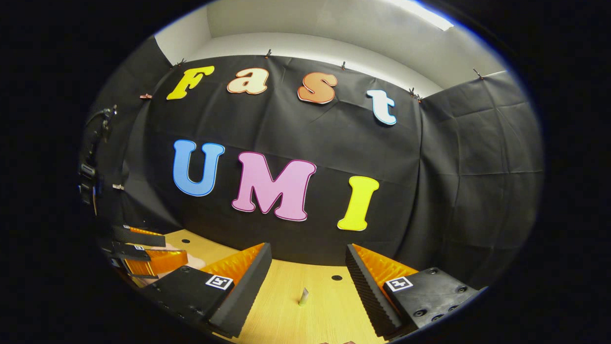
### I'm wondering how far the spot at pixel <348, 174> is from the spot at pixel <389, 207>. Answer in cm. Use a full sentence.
The distance separating the spot at pixel <389, 207> and the spot at pixel <348, 174> is roughly 30.9 cm.

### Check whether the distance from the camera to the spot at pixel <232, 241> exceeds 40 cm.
yes

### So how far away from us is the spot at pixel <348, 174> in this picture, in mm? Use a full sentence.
In this image, the depth of the spot at pixel <348, 174> is roughly 704 mm.

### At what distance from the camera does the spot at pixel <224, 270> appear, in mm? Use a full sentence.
From the viewpoint of this photo, the spot at pixel <224, 270> is 79 mm away.

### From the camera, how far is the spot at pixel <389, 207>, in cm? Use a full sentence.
The z-distance from the camera to the spot at pixel <389, 207> is 71.4 cm.

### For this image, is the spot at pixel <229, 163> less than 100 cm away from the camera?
yes

